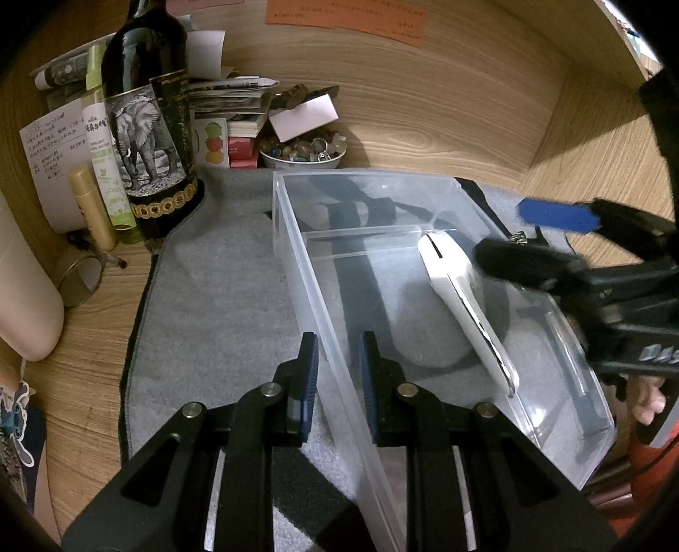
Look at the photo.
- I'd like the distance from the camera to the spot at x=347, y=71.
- 22.6 cm
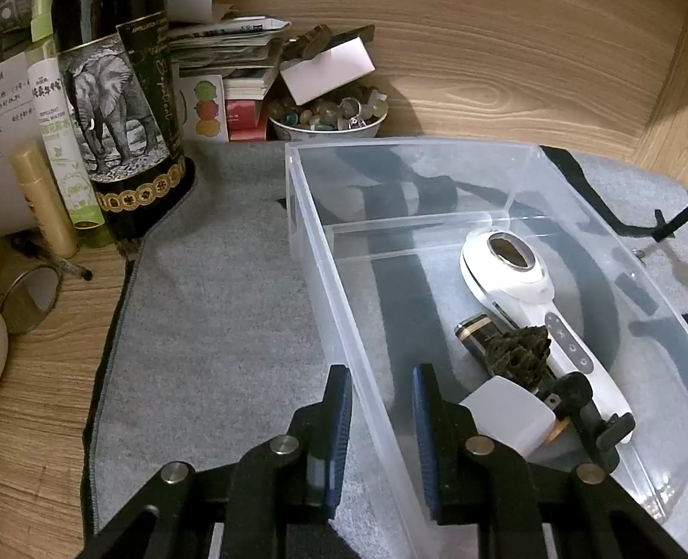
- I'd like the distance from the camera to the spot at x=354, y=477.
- 13.9 cm
